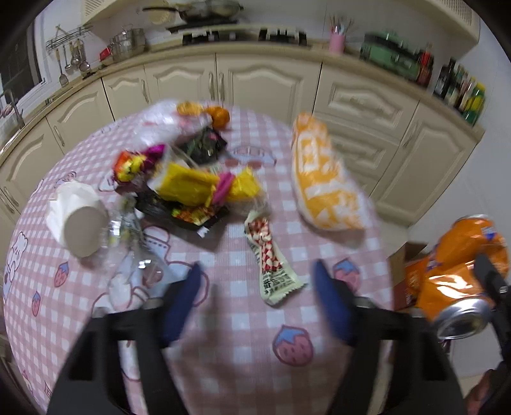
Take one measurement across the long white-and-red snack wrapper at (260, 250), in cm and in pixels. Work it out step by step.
Real span ≈ 6.3 cm
Opposite edges: (244, 221), (287, 296)
Span in the image = √((287 - 244)² + (296 - 221)²) = 86 px
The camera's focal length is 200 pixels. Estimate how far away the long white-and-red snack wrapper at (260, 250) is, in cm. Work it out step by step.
Distance = focal length · real span / span in the image = 200 · 6.3 / 86 = 14.7 cm
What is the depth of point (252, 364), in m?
0.10
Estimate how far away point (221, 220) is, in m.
0.17
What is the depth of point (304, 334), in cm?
11.3
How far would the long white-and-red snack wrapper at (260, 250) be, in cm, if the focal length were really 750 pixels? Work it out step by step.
Distance = focal length · real span / span in the image = 750 · 6.3 / 86 = 54.9 cm
